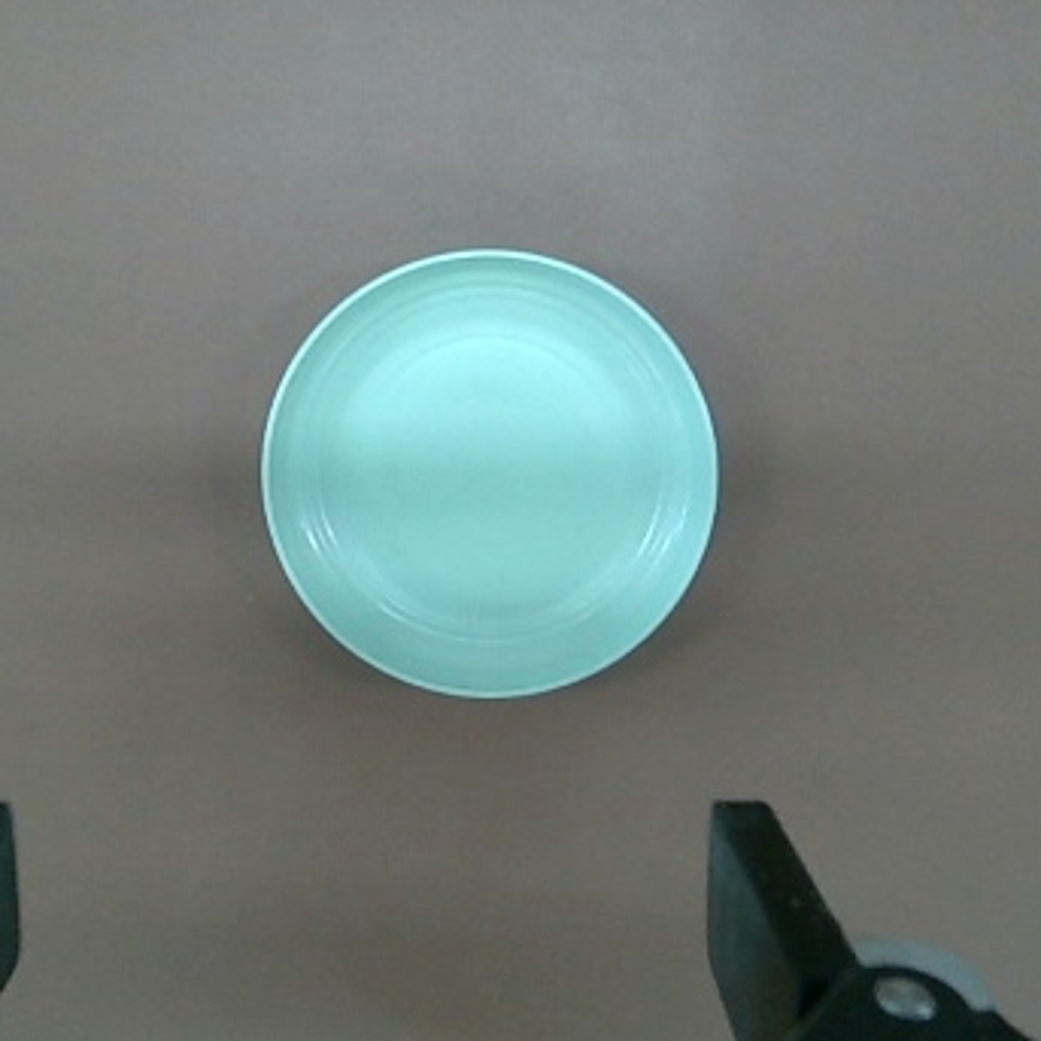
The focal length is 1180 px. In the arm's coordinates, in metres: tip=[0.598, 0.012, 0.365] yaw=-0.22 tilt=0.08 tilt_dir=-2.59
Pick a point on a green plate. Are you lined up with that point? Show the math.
Green plate: at (487, 444)
Where the gripper would land: (462, 406)
Gap right in the picture ≈ 0.010 m
Gap up in the picture ≈ -0.018 m
Picture right, in the arm's axes = (cos(yaw), sin(yaw)) = (cos(-0.22), sin(-0.22)) = (0.976, -0.218)
Picture up, in the arm's axes = (-sin(yaw), cos(yaw)) = (0.218, 0.976)
Move = gap right * picture right + gap up * picture up = 0.010 * (0.976, -0.218) + (-0.018) * (0.218, 0.976) = (0.006, -0.020) m
New position = tip + move = (0.598, 0.012) + (0.006, -0.020) = (0.604, -0.008) m
Distance to move = sqrt(0.006^2 + (-0.020)^2) = 0.021 m
Lined up (within 0.02 m)? 0.021 >= 0.02, so no
